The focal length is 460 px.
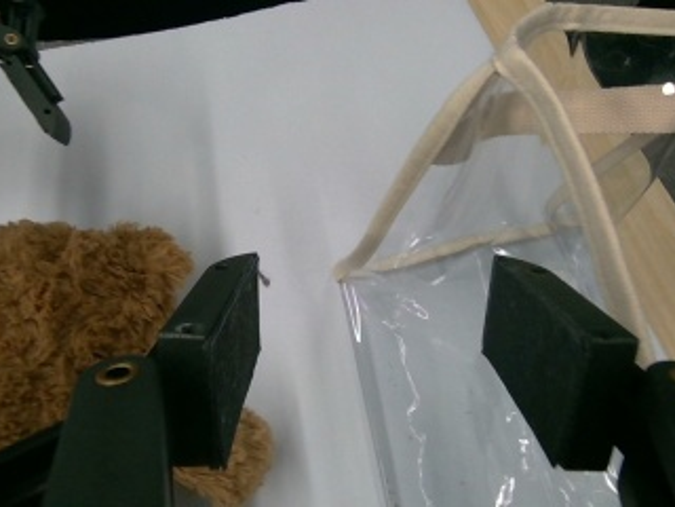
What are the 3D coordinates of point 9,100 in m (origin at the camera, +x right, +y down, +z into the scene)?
(-0.307, -0.143, 0.419)

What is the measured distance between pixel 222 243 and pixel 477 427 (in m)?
0.223

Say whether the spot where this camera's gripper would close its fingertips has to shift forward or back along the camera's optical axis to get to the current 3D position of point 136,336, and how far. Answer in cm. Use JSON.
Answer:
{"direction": "forward", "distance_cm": 12.1}

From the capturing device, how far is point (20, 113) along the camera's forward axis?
16.24 inches

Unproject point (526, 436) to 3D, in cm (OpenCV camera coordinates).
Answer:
(12.0, 11.6, 29.3)

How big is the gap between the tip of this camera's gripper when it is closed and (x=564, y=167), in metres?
0.085

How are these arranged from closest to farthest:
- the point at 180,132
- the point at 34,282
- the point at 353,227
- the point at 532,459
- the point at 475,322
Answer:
the point at 34,282
the point at 532,459
the point at 475,322
the point at 353,227
the point at 180,132

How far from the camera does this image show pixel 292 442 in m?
0.293

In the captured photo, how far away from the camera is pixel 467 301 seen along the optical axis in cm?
33.3

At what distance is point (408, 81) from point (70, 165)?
30.8 cm

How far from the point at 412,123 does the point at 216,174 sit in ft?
0.574

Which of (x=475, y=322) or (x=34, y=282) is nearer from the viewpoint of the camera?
(x=34, y=282)

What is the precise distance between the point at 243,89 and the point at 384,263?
0.215 metres

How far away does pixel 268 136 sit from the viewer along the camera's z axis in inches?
15.68

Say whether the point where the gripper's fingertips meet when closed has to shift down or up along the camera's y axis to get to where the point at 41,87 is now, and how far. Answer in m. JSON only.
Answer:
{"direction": "up", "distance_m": 0.087}

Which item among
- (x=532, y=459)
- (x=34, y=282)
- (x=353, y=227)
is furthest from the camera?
(x=353, y=227)

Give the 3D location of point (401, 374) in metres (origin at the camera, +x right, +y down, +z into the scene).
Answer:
(0.043, 0.082, 0.311)

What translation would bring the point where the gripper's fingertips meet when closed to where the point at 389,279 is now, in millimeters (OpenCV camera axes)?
(31, 13, 228)

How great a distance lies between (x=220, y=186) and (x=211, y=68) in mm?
135

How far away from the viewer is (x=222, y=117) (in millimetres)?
408

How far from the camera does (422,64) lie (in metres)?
0.433

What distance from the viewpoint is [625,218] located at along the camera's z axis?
1.216 feet

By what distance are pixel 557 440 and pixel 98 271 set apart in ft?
0.743

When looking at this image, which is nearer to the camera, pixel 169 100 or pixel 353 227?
pixel 353 227

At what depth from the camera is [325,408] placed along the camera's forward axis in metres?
0.302

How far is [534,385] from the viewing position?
84mm
